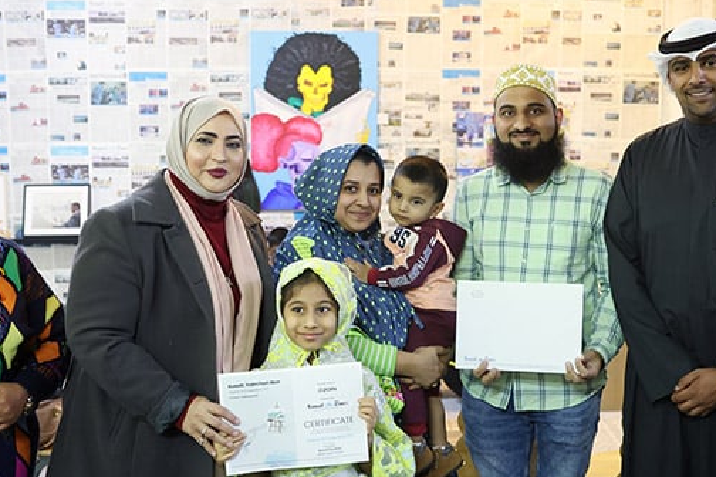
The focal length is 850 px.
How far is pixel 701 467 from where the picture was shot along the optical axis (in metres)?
2.47

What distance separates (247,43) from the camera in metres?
6.73

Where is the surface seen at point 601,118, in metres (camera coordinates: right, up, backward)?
(1.94, 0.96, -6.63)

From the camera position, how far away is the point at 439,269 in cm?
275

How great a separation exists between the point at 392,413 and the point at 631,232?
3.05 ft

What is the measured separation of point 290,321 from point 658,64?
1400mm

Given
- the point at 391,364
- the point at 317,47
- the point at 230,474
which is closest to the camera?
the point at 230,474

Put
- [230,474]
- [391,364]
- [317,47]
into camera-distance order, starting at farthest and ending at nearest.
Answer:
[317,47] → [391,364] → [230,474]

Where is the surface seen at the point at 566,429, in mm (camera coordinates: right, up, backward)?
(656, -603, -2604)

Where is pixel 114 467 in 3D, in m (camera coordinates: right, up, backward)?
(-0.62, -0.59, -2.25)

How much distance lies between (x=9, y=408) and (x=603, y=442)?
383cm

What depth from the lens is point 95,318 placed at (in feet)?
7.16

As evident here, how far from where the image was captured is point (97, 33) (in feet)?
22.4

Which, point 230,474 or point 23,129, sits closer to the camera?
point 230,474

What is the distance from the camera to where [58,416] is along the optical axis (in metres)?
2.54

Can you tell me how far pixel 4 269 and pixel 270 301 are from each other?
0.67m

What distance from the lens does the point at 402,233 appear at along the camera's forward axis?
2801mm

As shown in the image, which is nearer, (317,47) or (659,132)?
(659,132)

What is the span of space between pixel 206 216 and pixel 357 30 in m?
4.59

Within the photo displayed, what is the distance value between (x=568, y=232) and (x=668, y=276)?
0.34 m

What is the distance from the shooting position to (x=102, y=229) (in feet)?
7.36

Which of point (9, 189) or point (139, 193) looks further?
point (9, 189)

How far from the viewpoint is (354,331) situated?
2.50m
